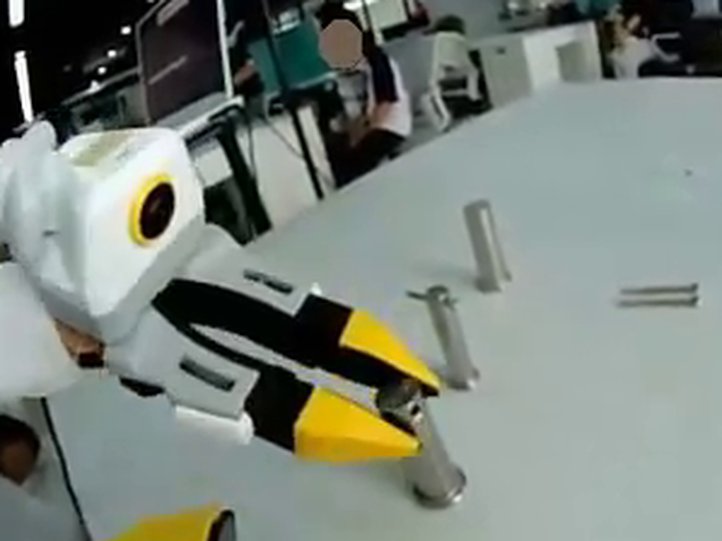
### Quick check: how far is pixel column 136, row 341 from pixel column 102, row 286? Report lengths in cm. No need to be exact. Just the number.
3

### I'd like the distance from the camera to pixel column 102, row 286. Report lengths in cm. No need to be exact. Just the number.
17

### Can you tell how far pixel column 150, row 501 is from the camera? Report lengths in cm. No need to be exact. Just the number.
29

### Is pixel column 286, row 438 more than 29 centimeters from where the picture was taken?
no

